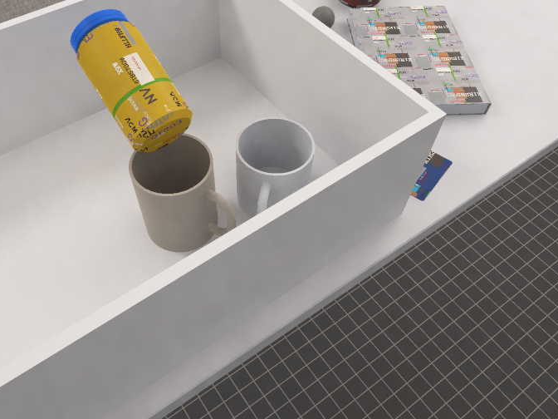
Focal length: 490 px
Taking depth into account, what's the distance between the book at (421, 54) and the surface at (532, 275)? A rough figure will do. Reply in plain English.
That's roughly 102 cm.
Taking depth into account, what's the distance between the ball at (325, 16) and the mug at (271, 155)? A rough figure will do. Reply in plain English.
That's roughly 32 cm.
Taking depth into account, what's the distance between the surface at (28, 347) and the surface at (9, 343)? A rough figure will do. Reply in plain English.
That's roughly 2 cm.
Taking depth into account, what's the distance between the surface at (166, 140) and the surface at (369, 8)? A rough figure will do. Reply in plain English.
That's roughly 51 cm.
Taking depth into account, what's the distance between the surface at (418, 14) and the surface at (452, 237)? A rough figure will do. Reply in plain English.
That's roughly 91 cm.
